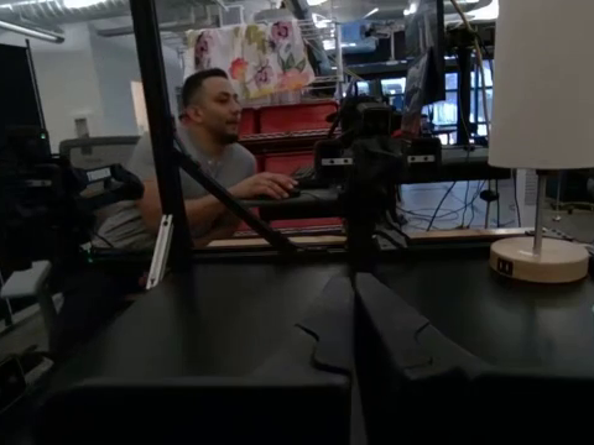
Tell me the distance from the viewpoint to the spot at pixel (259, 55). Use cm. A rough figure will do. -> About 233cm.
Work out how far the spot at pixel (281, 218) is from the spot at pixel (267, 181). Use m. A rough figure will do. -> Just about 0.11m.
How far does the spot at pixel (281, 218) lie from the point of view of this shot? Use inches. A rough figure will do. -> That's 42in.
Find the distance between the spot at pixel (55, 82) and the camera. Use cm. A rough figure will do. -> It's about 351cm away.
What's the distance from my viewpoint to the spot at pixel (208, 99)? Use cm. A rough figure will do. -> I'd say 122cm.
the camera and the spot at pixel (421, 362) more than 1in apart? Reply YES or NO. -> YES
